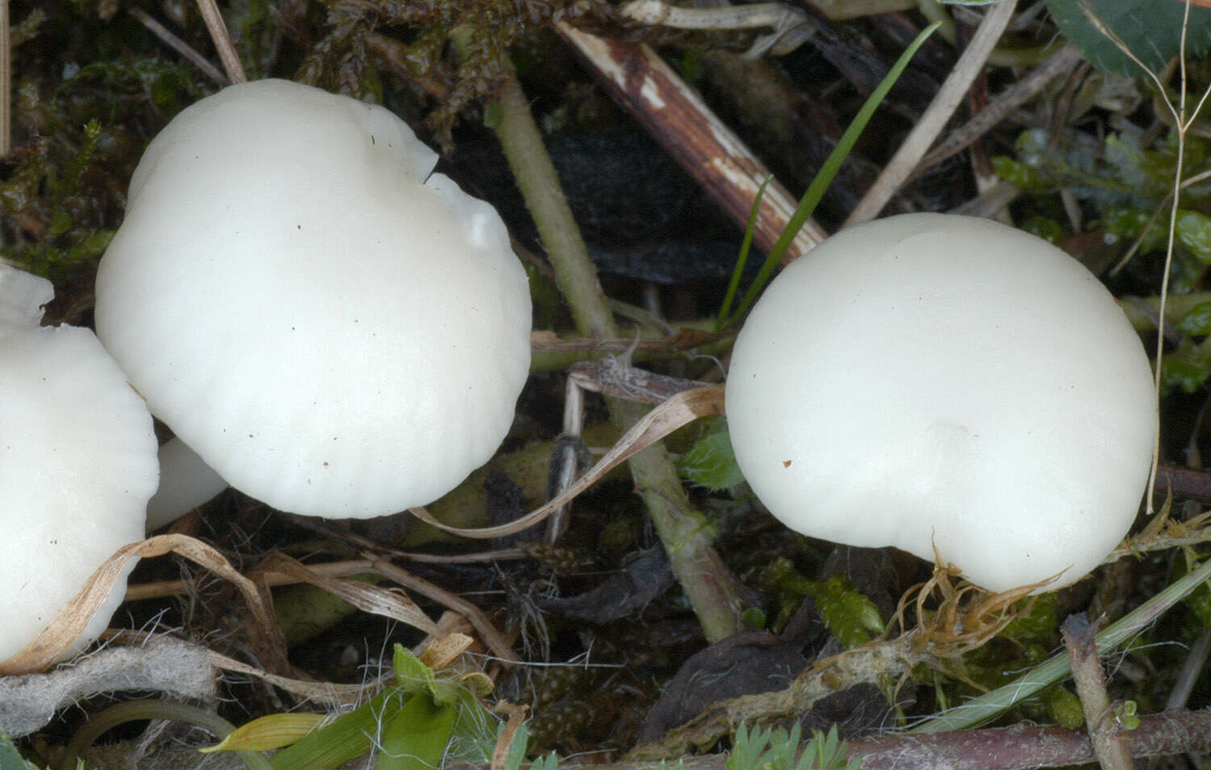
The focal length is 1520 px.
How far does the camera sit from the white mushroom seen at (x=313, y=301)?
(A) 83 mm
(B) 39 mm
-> A
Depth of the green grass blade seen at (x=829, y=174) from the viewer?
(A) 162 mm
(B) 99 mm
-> B
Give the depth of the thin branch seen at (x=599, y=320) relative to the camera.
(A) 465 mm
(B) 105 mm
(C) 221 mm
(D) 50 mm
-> B
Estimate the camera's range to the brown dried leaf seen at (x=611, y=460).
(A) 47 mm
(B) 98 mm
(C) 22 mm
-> B
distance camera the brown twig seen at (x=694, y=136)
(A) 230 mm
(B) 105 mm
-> B
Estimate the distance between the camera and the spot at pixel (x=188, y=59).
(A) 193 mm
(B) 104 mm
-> B
